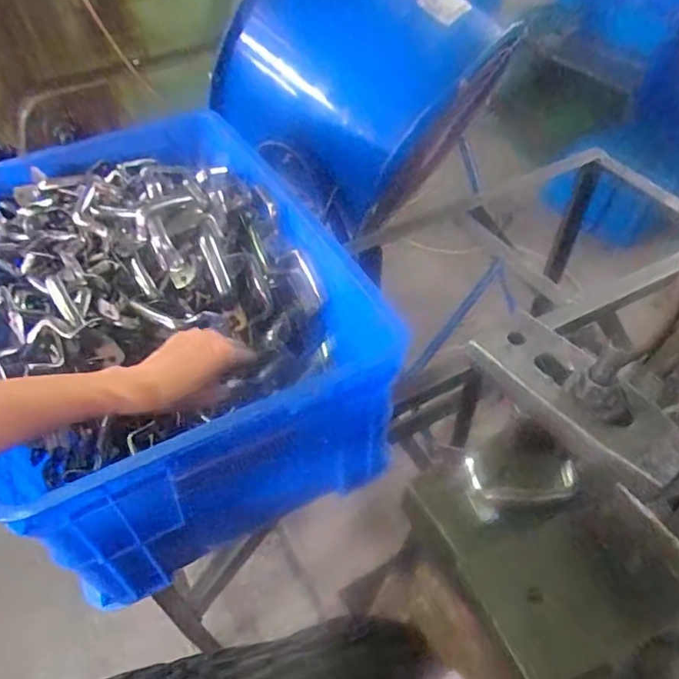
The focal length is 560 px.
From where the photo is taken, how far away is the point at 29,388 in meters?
0.409

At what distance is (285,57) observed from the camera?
3.331 ft

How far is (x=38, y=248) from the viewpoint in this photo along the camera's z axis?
23.90 inches

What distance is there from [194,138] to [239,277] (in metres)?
0.232

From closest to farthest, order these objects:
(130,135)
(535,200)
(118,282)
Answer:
(118,282) → (130,135) → (535,200)

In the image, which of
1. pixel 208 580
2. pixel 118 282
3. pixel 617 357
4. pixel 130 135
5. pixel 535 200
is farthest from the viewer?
pixel 535 200

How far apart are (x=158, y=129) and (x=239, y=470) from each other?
0.475m

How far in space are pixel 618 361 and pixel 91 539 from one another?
1.313 feet

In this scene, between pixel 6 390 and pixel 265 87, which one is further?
pixel 265 87

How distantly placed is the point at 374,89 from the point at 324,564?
40.28 inches

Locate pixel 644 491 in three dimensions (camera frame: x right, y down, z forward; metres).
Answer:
(0.191, 0.096, 0.351)

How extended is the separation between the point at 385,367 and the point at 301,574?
0.756 metres

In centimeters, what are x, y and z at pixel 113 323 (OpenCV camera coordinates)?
(-22.6, -1.6, 55.4)

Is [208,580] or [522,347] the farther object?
[208,580]

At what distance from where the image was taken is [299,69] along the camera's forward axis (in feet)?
3.474

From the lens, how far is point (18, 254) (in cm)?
60.4

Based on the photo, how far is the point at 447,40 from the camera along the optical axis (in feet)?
3.650

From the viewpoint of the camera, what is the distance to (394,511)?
125.7 cm

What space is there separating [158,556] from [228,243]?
0.324m

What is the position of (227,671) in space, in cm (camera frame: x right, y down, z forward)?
(-9.6, 28.6, 46.9)

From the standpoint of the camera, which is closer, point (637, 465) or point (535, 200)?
point (637, 465)

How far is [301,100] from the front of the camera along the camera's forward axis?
1017 millimetres

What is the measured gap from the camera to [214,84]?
2.974 feet
